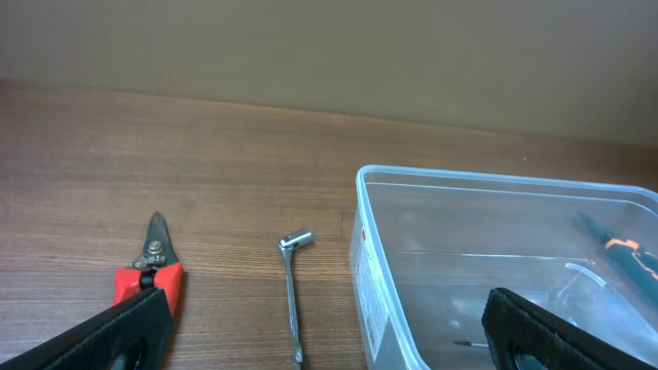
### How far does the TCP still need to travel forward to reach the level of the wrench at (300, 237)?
~0.201 m

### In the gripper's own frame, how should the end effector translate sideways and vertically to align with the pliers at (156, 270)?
0.142 m to the left, 0.111 m down

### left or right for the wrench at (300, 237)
Left

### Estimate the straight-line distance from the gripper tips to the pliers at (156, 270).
~0.231 m

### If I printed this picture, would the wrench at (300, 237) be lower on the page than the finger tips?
No

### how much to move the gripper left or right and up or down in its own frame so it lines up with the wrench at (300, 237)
0.028 m to the left, 0.117 m down

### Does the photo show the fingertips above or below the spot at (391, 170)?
Below

